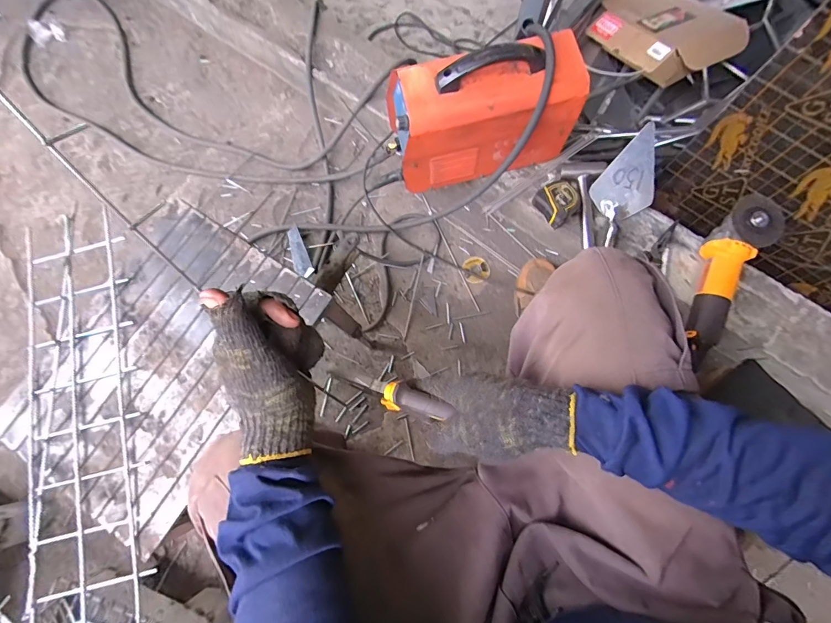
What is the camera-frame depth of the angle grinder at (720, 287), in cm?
71.9
